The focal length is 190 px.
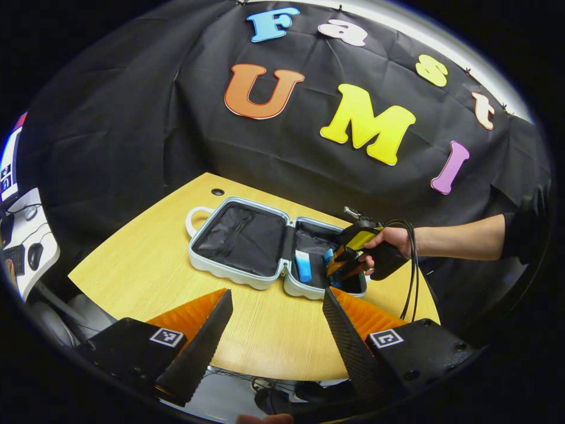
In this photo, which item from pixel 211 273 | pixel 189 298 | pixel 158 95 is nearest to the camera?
pixel 189 298

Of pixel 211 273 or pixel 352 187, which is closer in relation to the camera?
pixel 211 273

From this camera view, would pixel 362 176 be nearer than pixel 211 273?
No

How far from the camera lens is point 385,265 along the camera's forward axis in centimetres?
30.8

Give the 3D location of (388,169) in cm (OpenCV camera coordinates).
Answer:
(43.7, -20.1, 66.2)

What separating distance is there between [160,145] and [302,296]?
0.918 meters

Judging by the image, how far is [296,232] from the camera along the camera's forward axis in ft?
1.994

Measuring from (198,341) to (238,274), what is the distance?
11.72 inches

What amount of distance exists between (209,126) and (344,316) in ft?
2.765

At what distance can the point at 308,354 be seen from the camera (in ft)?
0.882

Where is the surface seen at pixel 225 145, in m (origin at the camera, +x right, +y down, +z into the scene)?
(-0.246, -0.323, 0.729)

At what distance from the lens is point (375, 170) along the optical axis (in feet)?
2.218

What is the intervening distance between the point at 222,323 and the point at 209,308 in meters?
0.019

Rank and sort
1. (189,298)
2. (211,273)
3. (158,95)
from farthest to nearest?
(158,95) > (211,273) > (189,298)

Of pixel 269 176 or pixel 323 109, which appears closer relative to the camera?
pixel 323 109

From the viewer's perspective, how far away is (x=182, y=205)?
570mm

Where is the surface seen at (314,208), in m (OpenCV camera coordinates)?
(0.144, -0.017, 0.830)

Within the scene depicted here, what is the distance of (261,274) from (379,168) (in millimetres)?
635

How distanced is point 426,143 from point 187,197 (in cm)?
99.4

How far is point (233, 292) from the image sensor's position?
0.360 metres

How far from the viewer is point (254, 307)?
343 millimetres

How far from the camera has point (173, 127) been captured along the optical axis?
67.9 centimetres

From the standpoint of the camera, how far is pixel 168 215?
503 mm
